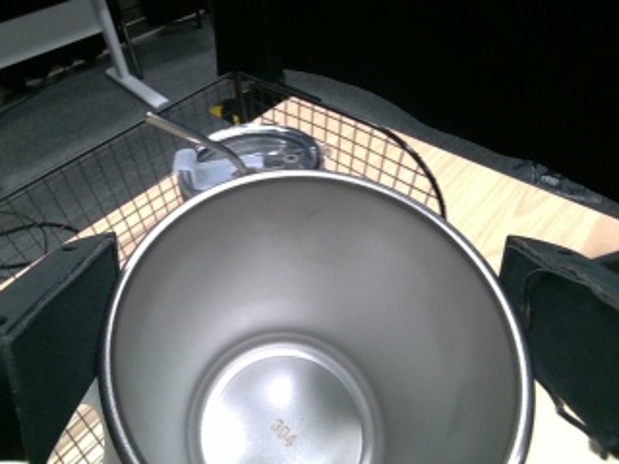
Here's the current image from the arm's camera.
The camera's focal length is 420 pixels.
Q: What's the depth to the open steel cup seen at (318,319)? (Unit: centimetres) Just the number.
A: 12
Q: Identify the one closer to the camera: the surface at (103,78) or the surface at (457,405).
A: surface at (457,405)
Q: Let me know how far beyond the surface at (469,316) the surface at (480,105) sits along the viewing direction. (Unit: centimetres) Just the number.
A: 112
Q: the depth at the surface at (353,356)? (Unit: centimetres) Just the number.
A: 11
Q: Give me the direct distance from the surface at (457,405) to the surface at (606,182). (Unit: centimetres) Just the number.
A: 123
